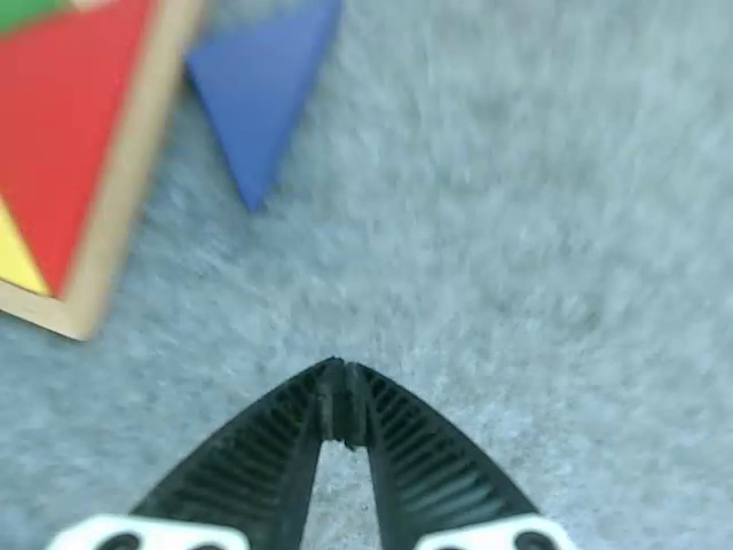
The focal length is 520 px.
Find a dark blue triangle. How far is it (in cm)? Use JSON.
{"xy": [260, 87], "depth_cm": 14.5}
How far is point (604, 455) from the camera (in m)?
0.18
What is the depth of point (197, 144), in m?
0.15
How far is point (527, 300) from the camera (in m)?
0.17
